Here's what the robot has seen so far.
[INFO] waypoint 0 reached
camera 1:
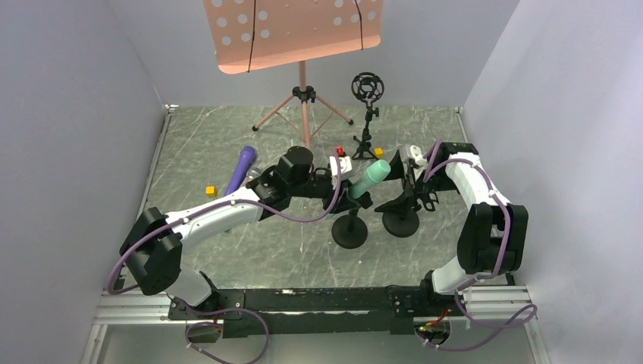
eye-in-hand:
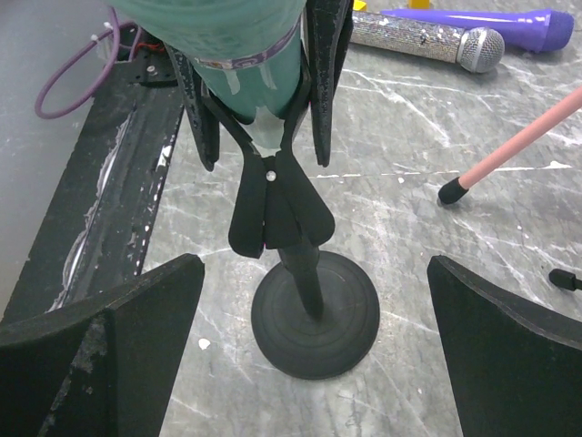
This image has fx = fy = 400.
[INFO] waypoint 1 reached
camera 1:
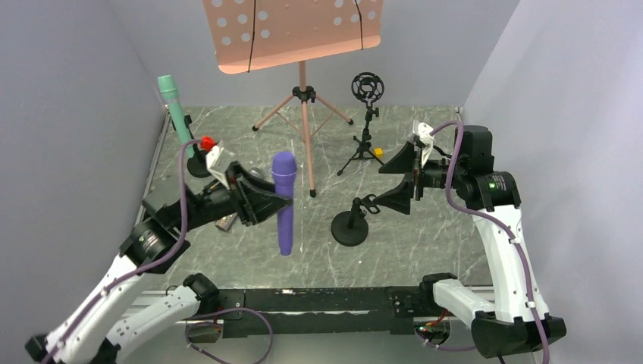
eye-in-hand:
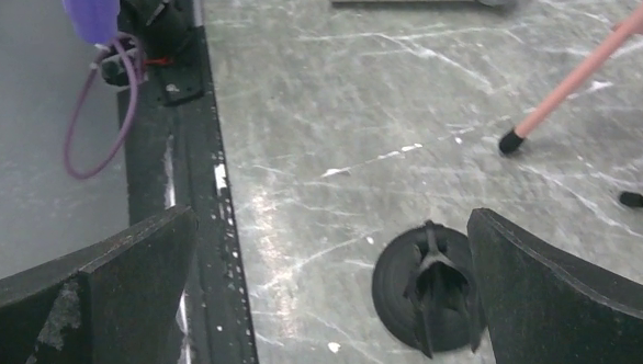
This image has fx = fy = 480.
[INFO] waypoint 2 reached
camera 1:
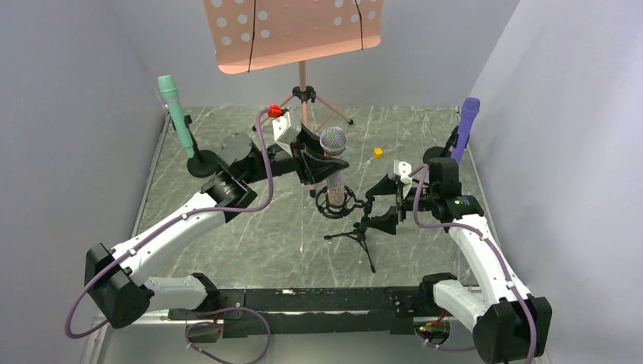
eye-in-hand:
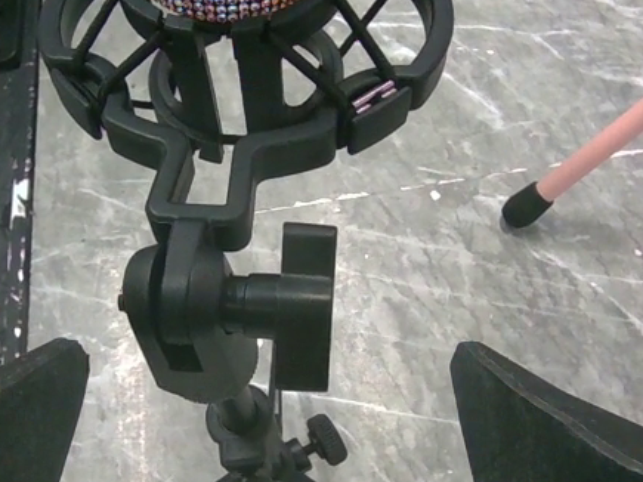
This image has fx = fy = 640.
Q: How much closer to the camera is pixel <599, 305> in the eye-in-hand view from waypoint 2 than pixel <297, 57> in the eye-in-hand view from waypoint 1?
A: 22.4 centimetres
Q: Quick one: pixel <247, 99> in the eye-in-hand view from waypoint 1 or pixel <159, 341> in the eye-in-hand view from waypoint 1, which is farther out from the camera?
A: Pixel <247, 99> in the eye-in-hand view from waypoint 1
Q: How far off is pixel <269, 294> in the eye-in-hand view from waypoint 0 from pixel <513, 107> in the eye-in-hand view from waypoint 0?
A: 34.5 centimetres
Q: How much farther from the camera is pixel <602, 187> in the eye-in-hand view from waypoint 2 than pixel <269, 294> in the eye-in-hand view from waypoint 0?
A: 5.6 centimetres
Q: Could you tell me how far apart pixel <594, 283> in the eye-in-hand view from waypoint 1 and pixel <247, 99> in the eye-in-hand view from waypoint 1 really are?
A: 53.4 centimetres
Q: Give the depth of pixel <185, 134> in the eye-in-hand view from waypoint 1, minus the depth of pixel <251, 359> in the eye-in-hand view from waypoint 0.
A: 24.9 centimetres
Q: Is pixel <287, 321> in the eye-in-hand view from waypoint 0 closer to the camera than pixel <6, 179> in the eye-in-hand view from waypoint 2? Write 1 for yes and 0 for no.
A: 1
